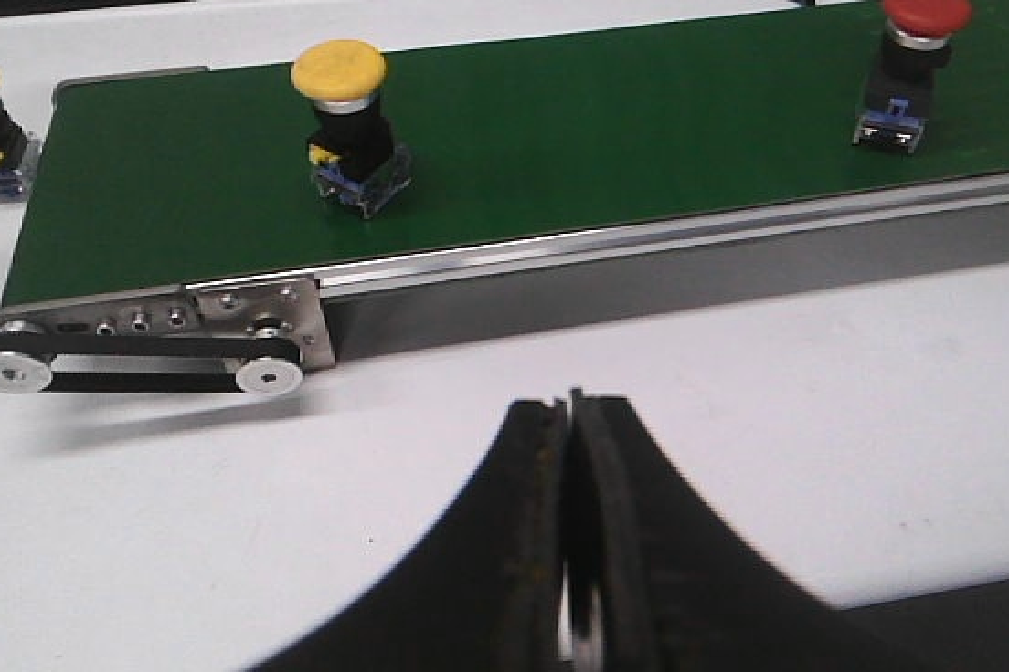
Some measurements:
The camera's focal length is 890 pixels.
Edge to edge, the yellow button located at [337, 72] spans 38 mm.
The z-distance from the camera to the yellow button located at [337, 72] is 369 mm.
